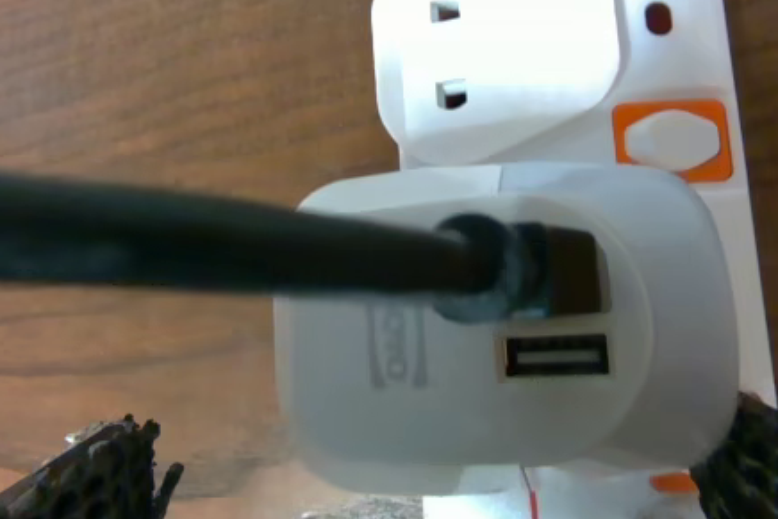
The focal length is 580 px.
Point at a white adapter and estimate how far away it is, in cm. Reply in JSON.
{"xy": [432, 402], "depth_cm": 8.1}
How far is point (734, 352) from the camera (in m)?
0.076
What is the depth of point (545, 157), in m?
0.110
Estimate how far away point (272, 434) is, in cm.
15.4
